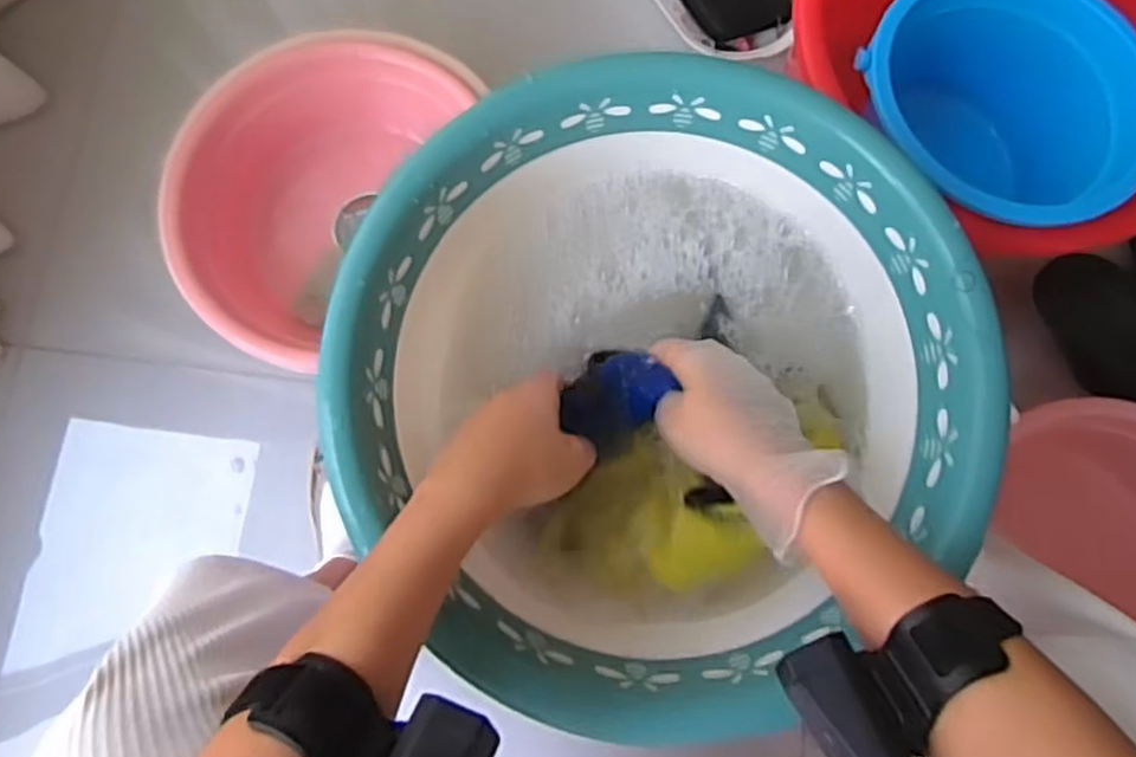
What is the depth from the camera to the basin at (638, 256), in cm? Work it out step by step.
Opposite edges: (315, 399), (1013, 399)
Real size across the view ≈ 42.9 cm
Apparent size = 1013 - 315 = 698 px
Focal length ≈ 830 px
Depth = focal length · real size / apparent size = 830 · 42.9 / 698 = 51.0 cm
